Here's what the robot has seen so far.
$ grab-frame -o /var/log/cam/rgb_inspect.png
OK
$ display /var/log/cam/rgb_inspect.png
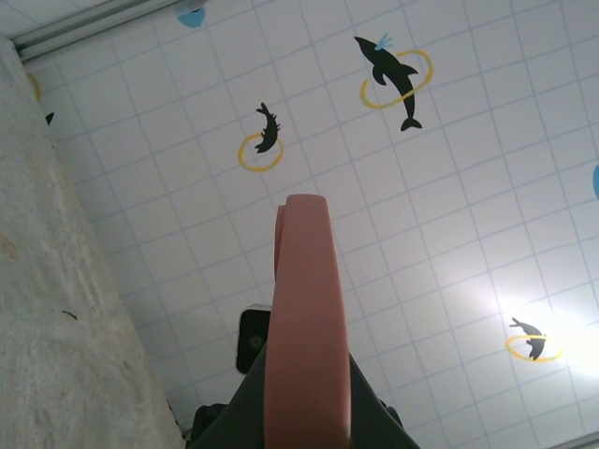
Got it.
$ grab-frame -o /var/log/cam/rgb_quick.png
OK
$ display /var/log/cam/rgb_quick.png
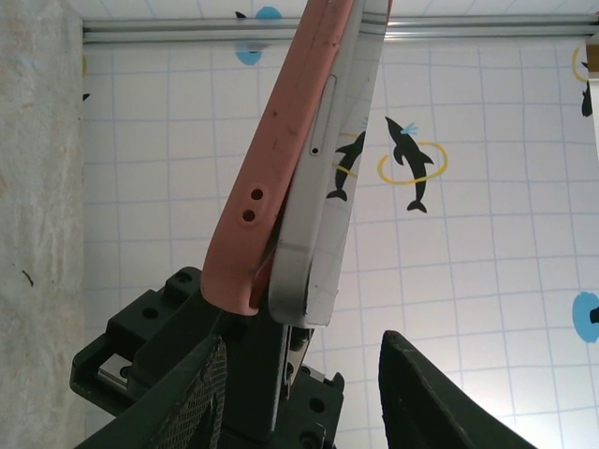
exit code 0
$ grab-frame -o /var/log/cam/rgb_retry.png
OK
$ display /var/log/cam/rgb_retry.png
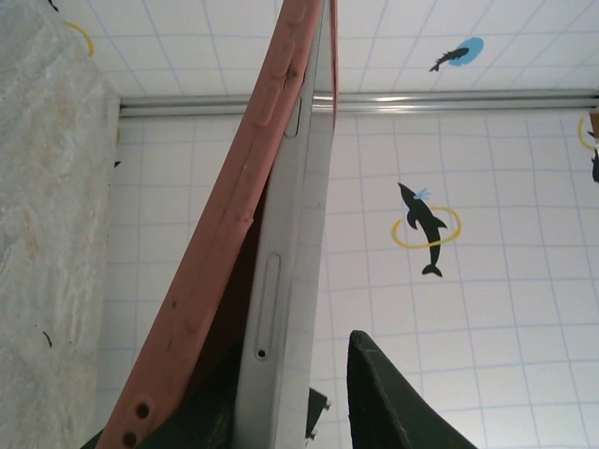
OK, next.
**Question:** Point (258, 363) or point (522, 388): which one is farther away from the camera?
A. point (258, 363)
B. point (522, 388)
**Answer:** B

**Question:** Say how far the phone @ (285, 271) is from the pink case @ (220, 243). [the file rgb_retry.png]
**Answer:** 1.4 cm

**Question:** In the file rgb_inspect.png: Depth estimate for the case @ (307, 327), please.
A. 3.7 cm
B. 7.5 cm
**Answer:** B

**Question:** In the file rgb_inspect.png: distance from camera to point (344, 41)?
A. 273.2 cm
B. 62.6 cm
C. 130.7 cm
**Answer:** B

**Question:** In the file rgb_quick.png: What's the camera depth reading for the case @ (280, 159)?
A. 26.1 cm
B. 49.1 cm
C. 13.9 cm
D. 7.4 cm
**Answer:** D

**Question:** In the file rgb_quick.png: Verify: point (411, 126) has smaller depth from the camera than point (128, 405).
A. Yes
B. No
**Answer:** B

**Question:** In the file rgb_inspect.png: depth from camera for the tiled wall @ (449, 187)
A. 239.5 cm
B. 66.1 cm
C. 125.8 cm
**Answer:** B

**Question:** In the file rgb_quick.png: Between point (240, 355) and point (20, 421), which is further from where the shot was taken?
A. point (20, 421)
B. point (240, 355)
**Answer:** A

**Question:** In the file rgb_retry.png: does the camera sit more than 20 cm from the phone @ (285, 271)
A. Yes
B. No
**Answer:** B

